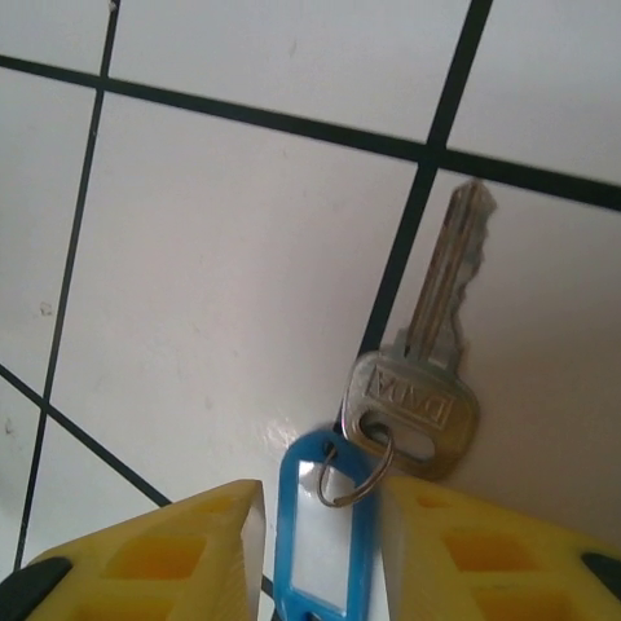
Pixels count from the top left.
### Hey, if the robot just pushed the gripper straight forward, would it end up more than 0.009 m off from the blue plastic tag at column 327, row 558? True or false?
True.

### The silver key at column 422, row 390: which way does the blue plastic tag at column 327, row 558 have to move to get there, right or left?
right

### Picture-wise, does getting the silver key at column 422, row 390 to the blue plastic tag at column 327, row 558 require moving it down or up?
down

